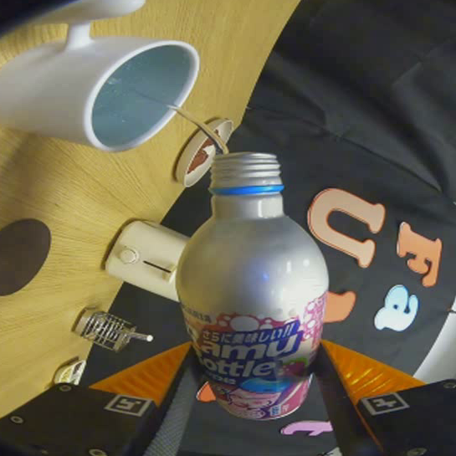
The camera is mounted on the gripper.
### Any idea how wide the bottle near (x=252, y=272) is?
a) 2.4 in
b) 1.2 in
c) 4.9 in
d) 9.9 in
a)

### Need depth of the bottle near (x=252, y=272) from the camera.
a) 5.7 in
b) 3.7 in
b)

